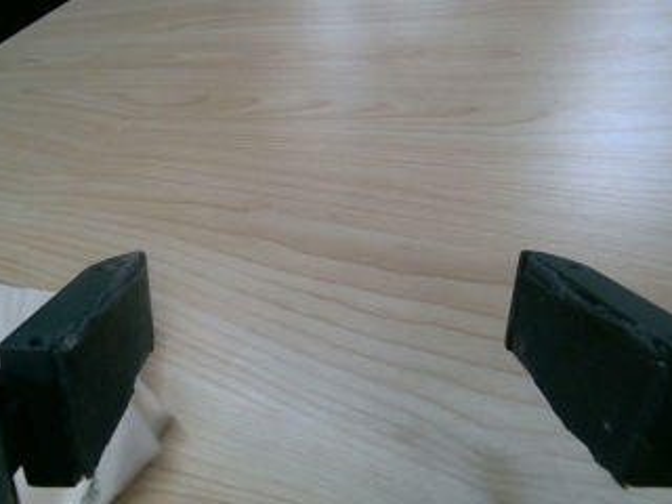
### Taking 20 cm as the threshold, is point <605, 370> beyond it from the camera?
No.

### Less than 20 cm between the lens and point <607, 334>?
Yes.

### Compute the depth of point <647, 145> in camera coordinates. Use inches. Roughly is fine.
Somewhere near 8 in.

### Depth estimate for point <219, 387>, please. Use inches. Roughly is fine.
About 6 in.

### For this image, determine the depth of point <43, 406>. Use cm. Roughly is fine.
Its depth is about 6 cm.

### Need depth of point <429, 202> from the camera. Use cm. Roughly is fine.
Depth: 20 cm.

